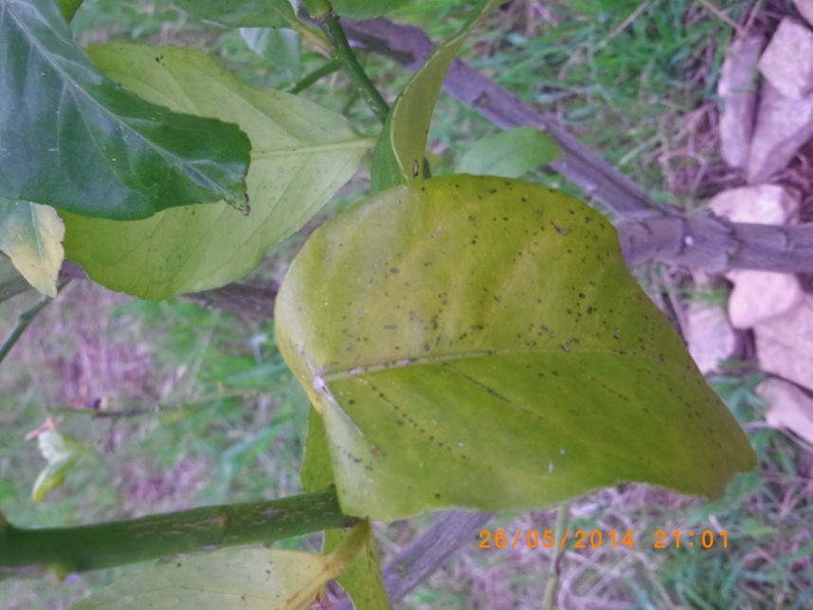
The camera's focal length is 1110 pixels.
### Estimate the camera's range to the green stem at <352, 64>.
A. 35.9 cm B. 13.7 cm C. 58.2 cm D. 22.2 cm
A.

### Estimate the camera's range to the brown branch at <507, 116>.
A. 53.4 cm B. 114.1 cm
A.

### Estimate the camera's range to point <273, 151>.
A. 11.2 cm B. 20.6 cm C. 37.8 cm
C.

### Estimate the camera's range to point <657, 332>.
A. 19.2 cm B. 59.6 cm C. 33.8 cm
C.

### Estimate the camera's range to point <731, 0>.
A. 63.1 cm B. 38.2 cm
A.

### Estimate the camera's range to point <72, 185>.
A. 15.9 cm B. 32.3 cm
B.

